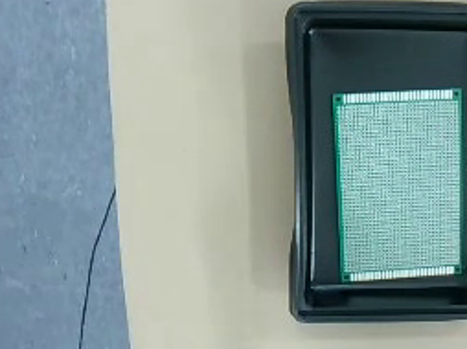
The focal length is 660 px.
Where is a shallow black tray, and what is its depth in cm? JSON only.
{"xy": [346, 45], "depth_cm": 38.1}
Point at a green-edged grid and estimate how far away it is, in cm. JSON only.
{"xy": [399, 136], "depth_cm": 39.7}
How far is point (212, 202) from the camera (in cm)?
41.2
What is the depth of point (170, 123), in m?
0.399
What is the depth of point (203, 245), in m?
0.420
